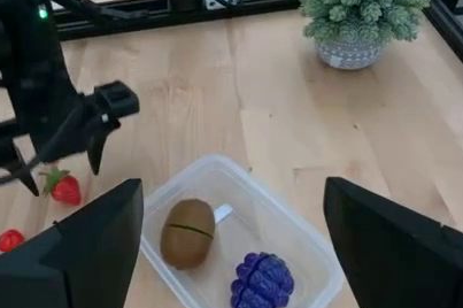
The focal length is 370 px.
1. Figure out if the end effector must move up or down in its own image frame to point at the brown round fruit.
Down
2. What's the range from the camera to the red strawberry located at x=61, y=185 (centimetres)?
41.1 cm
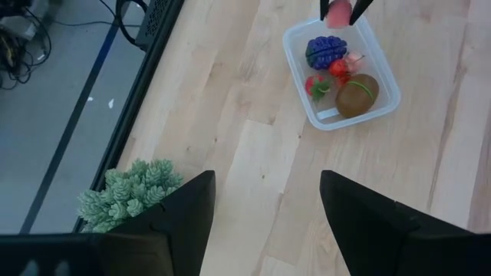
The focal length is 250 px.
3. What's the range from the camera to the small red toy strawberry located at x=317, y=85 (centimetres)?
37.1 cm
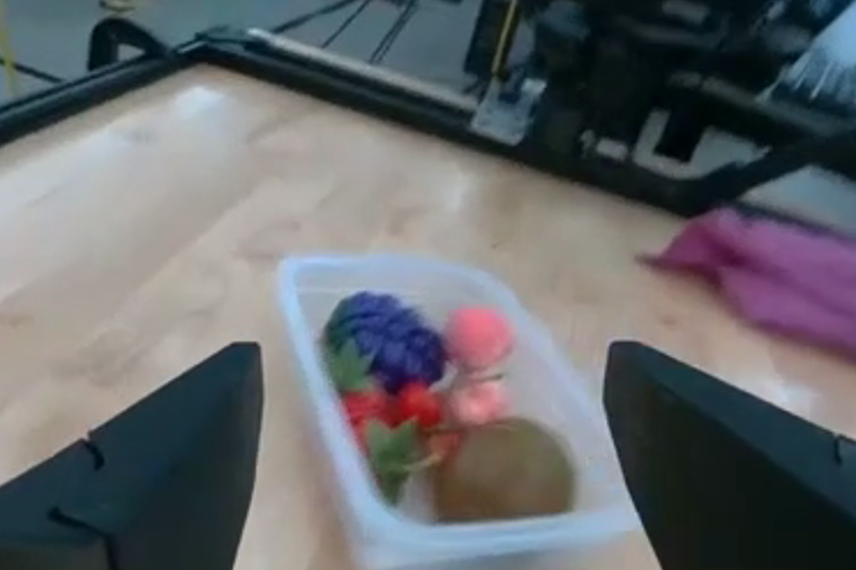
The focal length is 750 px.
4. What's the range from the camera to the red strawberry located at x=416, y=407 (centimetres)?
33.2 cm
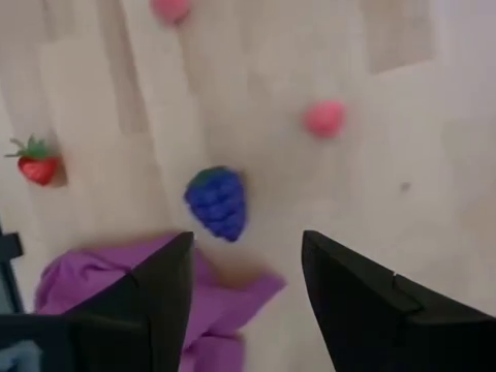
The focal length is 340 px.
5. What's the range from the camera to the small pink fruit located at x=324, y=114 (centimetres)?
24.9 cm
